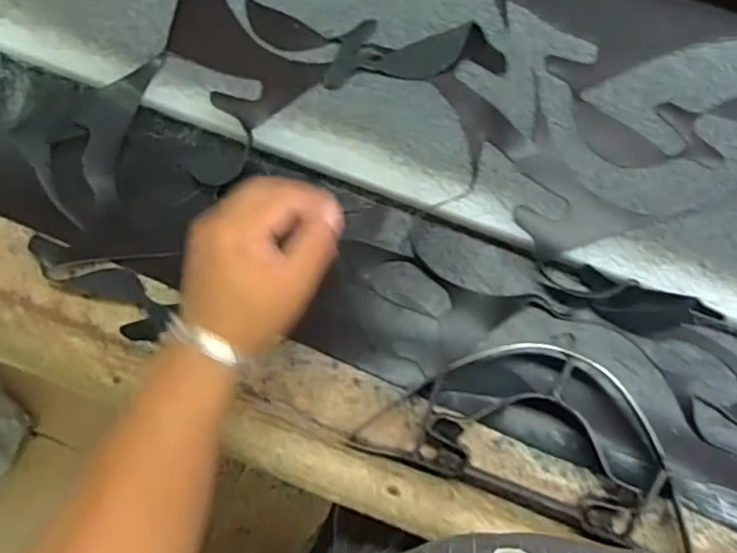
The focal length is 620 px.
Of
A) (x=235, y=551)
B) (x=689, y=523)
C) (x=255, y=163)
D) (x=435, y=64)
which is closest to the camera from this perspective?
(x=689, y=523)

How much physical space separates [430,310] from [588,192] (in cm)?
16.1

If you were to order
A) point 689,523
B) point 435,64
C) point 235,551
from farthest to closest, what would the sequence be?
point 235,551, point 435,64, point 689,523

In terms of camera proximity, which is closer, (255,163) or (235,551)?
(255,163)

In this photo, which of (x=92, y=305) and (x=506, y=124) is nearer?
(x=506, y=124)

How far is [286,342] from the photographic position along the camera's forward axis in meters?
0.523

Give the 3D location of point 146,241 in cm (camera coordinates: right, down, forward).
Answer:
(-18.9, -3.1, 57.9)

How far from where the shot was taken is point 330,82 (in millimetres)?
530

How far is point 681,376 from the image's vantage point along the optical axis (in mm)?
467

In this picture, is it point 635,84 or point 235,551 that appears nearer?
point 635,84

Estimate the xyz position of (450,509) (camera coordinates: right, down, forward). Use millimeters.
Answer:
(60, 165, 442)

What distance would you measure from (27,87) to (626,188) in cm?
55.4

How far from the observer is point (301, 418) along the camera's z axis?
511 mm

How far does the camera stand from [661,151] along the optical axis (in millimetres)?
464

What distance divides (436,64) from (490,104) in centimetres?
5.4

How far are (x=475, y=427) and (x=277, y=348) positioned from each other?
0.171 metres

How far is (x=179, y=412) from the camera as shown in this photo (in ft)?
1.249

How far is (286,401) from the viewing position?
0.515 metres

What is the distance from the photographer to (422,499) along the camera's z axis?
0.448 m

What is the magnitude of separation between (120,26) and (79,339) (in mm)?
270

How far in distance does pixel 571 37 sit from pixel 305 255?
0.949ft

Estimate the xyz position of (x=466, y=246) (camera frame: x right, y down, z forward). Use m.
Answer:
(0.085, -0.026, 0.524)

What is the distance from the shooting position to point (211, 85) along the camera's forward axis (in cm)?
54.5
